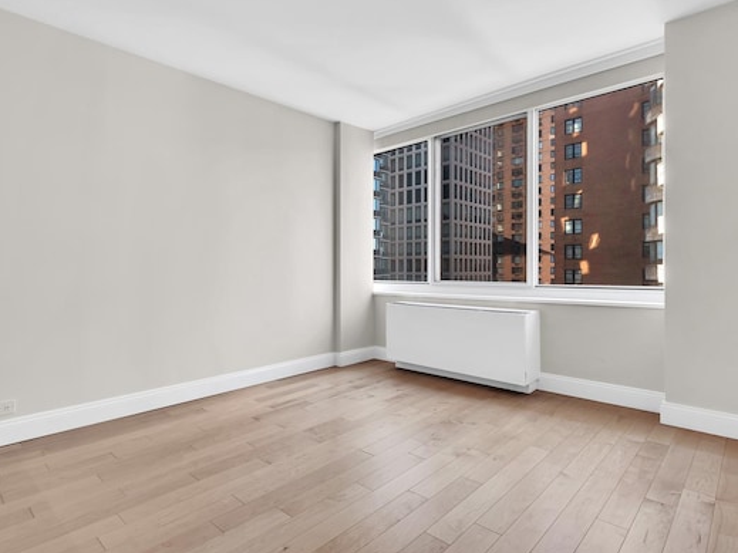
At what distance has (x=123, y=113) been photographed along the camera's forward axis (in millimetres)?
3164

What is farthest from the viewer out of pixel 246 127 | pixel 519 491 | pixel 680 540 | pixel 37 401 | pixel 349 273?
pixel 349 273

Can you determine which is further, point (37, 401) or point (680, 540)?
point (37, 401)

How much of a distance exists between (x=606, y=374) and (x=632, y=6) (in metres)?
2.69

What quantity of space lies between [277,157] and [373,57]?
1.41 m

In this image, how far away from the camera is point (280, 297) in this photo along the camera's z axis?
4.32m

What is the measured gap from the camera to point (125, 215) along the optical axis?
3193 millimetres

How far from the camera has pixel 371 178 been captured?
17.3ft

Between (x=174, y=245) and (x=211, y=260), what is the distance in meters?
0.36

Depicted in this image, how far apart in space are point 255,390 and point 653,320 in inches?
133

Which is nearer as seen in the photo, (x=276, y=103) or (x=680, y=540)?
(x=680, y=540)

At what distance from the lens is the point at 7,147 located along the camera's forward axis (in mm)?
2651

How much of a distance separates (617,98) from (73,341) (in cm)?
473

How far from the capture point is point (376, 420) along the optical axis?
3.19 m

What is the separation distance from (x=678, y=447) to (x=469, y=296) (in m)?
2.10

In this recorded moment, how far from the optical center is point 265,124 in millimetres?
4122

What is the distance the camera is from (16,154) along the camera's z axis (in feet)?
8.81

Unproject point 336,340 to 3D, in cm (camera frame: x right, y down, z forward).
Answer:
(-39, 75, 492)

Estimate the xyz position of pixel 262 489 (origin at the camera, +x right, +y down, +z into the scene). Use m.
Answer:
(-0.56, 1.10, 2.17)

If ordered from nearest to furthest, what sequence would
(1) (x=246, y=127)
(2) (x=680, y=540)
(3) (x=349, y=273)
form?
(2) (x=680, y=540), (1) (x=246, y=127), (3) (x=349, y=273)

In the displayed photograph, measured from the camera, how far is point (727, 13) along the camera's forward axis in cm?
286

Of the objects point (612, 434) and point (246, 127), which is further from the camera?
point (246, 127)

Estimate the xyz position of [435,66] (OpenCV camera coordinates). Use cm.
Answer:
(56, -177, 354)
